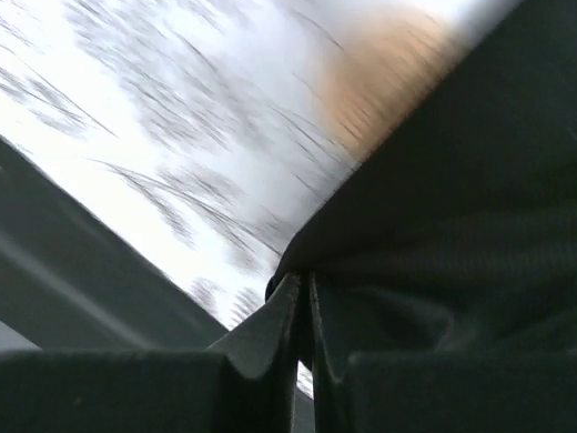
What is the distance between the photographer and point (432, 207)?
118 mm

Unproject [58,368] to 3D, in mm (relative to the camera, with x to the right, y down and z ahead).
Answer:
(-18, 12, 34)

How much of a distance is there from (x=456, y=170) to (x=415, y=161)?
1.1 cm

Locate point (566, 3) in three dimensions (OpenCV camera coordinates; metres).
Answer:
(0.055, -0.042, 0.083)

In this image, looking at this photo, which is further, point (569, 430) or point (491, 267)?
point (491, 267)

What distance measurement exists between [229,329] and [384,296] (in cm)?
7.6

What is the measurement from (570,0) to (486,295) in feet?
0.26

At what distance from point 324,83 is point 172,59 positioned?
0.134 ft

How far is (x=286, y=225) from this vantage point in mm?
141

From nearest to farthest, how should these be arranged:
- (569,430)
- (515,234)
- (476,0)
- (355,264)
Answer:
(569,430) < (476,0) < (515,234) < (355,264)

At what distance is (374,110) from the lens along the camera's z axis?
10.9cm

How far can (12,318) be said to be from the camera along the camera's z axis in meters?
0.23

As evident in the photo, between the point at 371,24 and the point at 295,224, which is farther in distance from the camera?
the point at 295,224

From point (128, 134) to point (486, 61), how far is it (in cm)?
10.2

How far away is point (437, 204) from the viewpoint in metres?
0.12

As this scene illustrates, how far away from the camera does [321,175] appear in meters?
0.13

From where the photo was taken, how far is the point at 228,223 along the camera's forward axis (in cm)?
14.8

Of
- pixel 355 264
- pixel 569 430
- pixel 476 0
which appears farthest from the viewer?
pixel 355 264

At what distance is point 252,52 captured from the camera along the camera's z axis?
0.358 feet

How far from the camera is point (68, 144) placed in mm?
145

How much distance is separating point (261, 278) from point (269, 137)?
5.8cm

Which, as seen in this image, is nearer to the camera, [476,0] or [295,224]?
[476,0]

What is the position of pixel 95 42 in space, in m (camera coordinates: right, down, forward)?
(-0.052, -0.047, 0.119)
